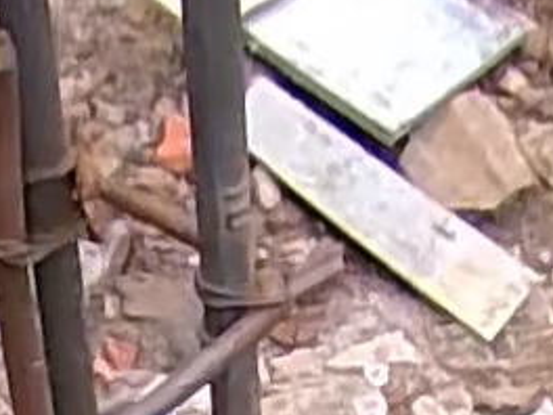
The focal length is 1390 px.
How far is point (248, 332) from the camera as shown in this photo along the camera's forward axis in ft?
0.77

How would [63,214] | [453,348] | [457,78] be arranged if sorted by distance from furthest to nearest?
[457,78]
[453,348]
[63,214]

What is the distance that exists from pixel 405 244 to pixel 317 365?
0.14m

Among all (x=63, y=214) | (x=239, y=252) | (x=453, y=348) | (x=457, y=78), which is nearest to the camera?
(x=239, y=252)

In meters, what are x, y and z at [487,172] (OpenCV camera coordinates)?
(0.182, -0.030, 1.200)

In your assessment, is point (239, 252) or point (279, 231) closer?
point (239, 252)

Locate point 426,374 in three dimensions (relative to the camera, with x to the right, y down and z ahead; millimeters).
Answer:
(115, 128, 1065)

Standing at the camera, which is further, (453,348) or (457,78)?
(457,78)

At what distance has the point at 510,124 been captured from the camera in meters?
1.23

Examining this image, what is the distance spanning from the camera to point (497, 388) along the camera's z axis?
3.459 feet

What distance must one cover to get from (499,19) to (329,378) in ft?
1.35

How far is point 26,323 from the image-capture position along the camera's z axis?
0.30 m

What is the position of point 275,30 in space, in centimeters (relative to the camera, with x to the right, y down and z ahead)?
(-0.1, -14.9, 117.7)

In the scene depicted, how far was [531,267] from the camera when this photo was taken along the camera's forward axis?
1.16 m

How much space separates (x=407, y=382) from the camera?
105.0cm

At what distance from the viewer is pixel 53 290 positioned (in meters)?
0.30

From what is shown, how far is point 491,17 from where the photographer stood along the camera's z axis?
127.2 cm

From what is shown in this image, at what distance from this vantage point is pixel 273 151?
1.17 m

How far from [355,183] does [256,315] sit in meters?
0.90

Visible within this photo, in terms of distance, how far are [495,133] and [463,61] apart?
0.244 ft

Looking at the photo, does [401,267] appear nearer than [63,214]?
No

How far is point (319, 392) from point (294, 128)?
0.24m

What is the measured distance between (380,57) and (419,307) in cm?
22.3
